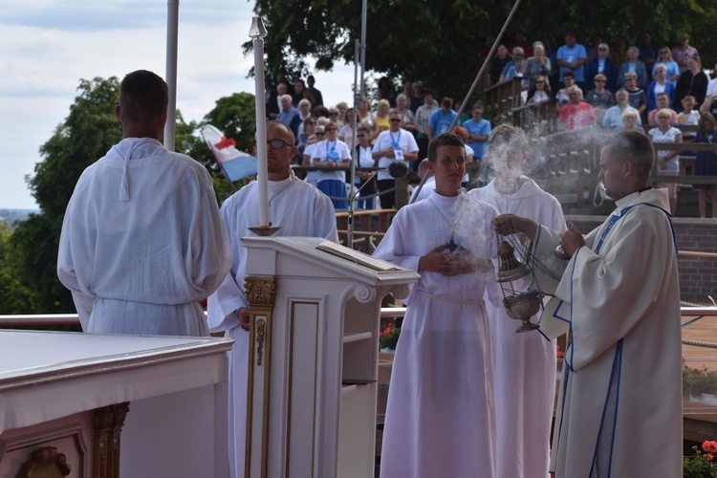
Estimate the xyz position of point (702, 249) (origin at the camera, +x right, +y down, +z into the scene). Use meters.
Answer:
(5.01, 0.15, 15.27)

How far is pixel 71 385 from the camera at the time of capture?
251 cm

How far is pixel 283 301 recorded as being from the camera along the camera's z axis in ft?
12.2

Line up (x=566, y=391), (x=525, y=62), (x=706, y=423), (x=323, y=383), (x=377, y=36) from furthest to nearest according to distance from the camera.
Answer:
(x=377, y=36)
(x=525, y=62)
(x=706, y=423)
(x=566, y=391)
(x=323, y=383)

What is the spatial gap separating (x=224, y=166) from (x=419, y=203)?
936cm

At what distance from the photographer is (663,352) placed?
4.20 metres

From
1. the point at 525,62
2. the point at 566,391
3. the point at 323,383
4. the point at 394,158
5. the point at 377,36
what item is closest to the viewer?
the point at 323,383

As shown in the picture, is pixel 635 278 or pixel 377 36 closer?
pixel 635 278

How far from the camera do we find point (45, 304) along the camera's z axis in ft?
82.7

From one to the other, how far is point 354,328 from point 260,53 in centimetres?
118

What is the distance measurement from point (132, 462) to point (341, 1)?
67.0ft

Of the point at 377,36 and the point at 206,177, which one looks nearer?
the point at 206,177

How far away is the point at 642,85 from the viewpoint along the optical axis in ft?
51.4

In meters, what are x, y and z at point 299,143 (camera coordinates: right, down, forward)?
(-0.86, -1.40, 15.36)

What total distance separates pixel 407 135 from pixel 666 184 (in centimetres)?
377

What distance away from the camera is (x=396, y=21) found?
22.5 m

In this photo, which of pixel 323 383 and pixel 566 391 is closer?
pixel 323 383

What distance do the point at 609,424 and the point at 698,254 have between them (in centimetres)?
713

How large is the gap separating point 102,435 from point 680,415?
2.45 metres

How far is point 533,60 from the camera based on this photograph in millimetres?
15570

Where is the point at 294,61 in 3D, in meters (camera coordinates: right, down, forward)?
(-1.50, -4.18, 24.69)

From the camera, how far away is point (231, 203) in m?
5.20

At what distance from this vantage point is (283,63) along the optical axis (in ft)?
80.4
